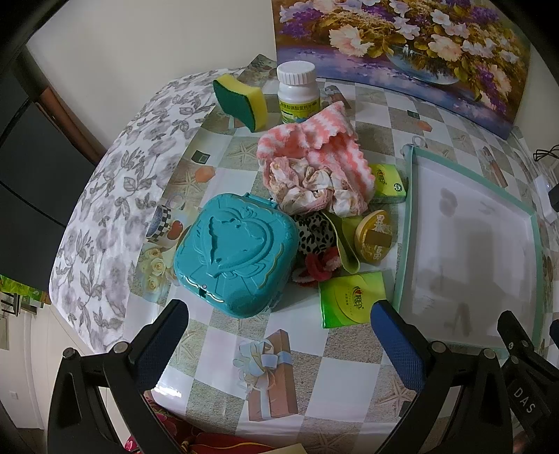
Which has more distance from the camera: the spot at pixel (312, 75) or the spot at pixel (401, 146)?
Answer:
the spot at pixel (401, 146)
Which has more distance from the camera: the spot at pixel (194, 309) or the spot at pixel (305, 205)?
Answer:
the spot at pixel (194, 309)
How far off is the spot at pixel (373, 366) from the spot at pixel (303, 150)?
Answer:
23.9cm
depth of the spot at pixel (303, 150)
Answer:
21.5cm
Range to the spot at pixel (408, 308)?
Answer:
19.0cm
